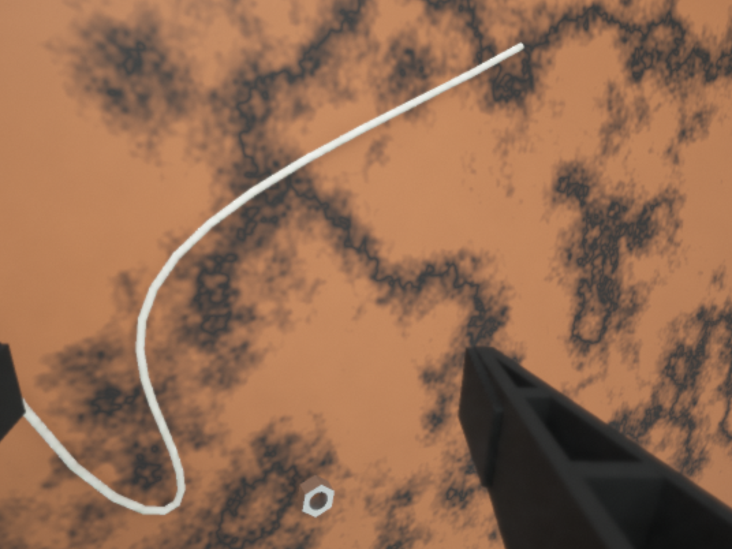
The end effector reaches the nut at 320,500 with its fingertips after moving 0.5 inches right, 5.9 inches down and 4.2 inches forward.
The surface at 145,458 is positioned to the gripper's left.
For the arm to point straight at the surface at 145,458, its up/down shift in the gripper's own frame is 4.0 inches down.
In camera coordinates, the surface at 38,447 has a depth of 8.1 inches.
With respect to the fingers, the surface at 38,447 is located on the left.
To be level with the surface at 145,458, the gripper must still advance 3.3 inches.
